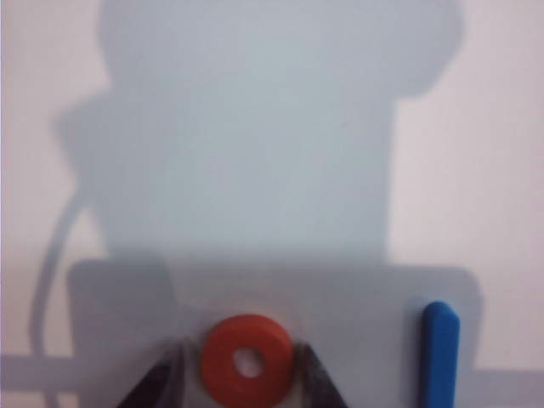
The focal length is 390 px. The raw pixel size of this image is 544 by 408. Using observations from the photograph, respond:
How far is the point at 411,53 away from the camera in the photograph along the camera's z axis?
0.303 feet

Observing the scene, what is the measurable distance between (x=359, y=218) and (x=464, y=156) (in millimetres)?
30

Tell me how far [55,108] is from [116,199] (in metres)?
0.027

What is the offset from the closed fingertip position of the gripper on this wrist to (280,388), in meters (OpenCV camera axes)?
(0.010, 0.011, 0.005)

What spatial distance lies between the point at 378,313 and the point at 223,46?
79 millimetres

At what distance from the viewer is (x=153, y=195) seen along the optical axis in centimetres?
10.0

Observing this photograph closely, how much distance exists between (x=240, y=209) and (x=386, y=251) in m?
0.040

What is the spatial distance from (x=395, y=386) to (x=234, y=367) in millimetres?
45

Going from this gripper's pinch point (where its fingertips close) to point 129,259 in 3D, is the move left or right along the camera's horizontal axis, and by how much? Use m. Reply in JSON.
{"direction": "left", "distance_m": 0.030}

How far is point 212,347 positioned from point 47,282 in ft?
0.157

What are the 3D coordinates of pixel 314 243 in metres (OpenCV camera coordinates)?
(0.010, 0.011, 0.101)

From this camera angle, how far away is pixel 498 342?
0.105 m

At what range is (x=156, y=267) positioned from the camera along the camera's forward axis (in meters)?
0.103

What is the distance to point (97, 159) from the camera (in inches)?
3.87

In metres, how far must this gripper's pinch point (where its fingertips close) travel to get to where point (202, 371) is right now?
0.013

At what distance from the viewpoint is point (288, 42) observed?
9.3cm

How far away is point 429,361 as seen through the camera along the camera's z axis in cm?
10.1

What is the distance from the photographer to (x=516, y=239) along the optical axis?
0.327ft

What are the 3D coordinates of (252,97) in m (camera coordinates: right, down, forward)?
(-0.006, -0.026, 0.095)

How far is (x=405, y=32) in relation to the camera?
3.61 inches

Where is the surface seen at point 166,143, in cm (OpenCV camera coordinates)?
(-2.8, -1.5, 9.7)
